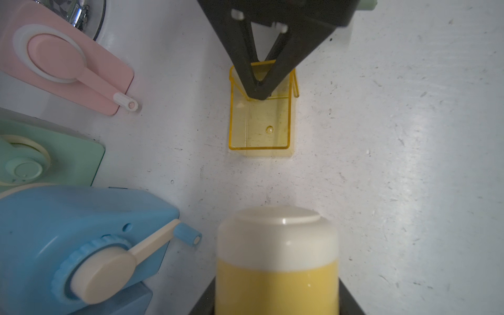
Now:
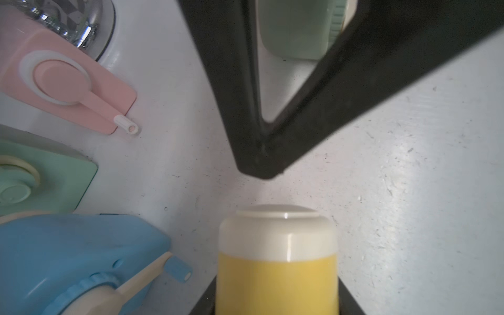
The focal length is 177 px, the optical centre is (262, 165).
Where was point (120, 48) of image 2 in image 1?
[113, 28]
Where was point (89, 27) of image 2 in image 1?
[80, 9]
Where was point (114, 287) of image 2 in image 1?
[126, 248]
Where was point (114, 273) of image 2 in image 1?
[124, 236]
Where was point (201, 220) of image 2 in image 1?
[207, 189]
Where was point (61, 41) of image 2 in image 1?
[50, 14]
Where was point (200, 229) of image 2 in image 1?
[206, 198]
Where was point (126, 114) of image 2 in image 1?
[126, 93]
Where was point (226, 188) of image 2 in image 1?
[228, 155]
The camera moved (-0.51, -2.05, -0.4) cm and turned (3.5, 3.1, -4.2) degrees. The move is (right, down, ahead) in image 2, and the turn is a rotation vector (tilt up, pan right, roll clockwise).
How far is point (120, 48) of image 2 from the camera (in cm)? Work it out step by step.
In image 1: (113, 28)
Lens distortion: small, but non-square pixels can throw off triangulation
Estimated depth ≈ 22.3 cm
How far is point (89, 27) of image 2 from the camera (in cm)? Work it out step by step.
In image 1: (80, 9)
Lens distortion: small, but non-square pixels can throw off triangulation
Estimated depth ≈ 21.5 cm
